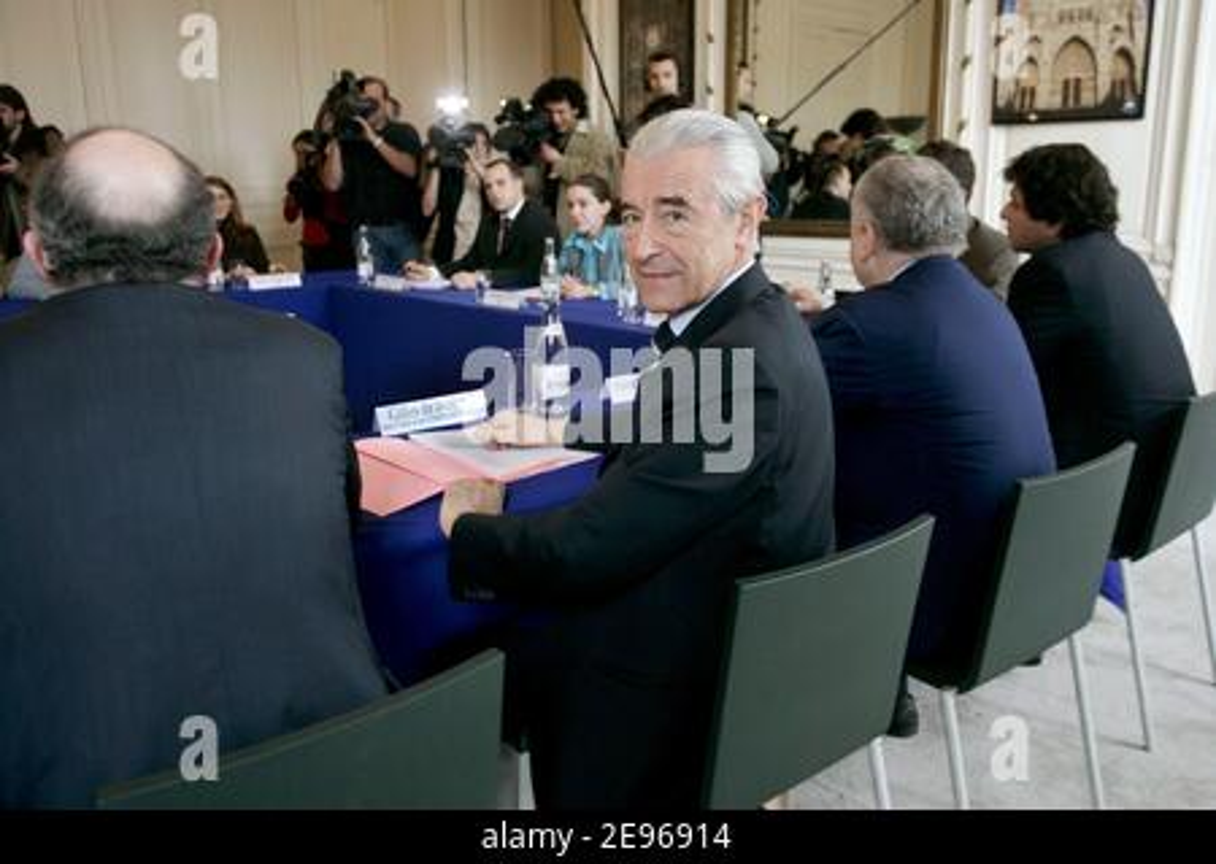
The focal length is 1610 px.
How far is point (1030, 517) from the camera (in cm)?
230.3
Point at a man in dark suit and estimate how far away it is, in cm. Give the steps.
Location: (666, 495)
Edges: (585, 803), (747, 139)
Apparent size = sqrt((747 - 585)^2 + (803 - 139)^2) = 683 px
Physical size: about 86.9 cm
Depth = focal length * physical size / apparent size = 1610 * 86.9 / 683 = 204.8 cm
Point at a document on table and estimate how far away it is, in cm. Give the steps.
Location: (441, 468)
Edges: (363, 473), (590, 454)
Apparent size = sqrt((590 - 363)^2 + (473 - 454)^2) = 228 px
Physical size: about 33.2 cm
Depth = focal length * physical size / apparent size = 1610 * 33.2 / 228 = 234.4 cm
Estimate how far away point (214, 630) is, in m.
1.767
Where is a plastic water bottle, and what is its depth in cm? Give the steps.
Location: (552, 365)
Edges: (549, 414), (552, 303)
Apparent size = sqrt((552 - 549)^2 + (414 - 303)^2) = 111 px
Physical size: about 18.8 cm
Depth = focal length * physical size / apparent size = 1610 * 18.8 / 111 = 272.7 cm
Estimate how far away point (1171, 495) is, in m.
2.818
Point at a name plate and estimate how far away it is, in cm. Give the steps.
Location: (431, 414)
Edges: (376, 425), (487, 403)
Apparent size = sqrt((487 - 376)^2 + (425 - 403)^2) = 113 px
Physical size: about 18.1 cm
Depth = focal length * physical size / apparent size = 1610 * 18.1 / 113 = 257.9 cm
